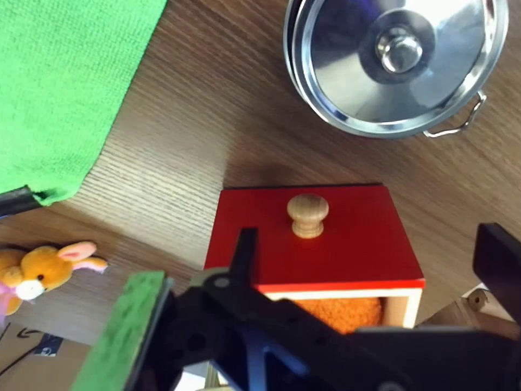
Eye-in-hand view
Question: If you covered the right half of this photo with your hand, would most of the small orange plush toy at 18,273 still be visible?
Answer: yes

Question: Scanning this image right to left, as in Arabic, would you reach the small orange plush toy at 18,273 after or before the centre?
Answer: after

